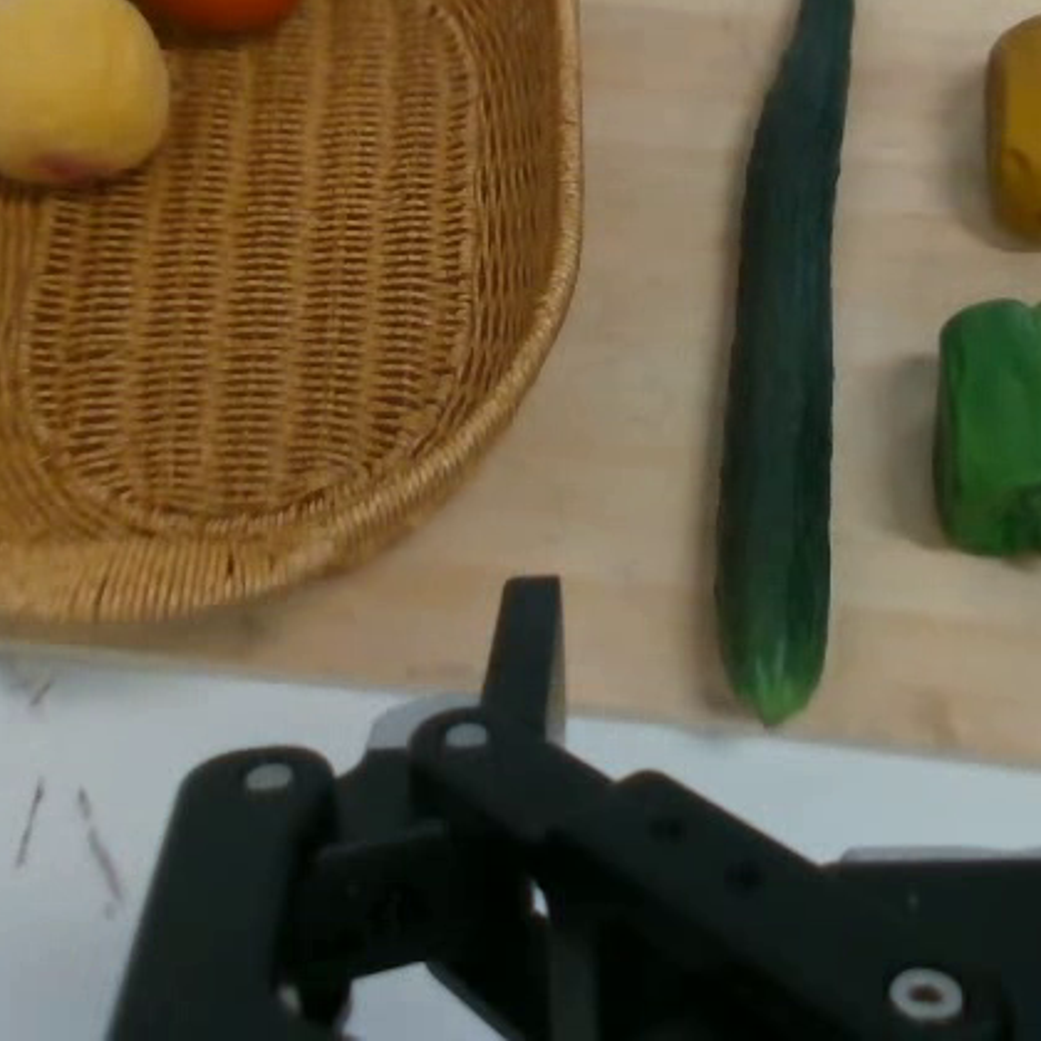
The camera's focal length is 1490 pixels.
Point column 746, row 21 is 0 centimeters above the work surface.
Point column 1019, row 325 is 6 centimeters above the work surface.
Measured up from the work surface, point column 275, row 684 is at 0 centimeters.
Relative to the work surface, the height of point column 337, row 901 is 38 centimeters.
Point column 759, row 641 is 5 centimeters above the work surface.
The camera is 51 centimeters above the work surface.
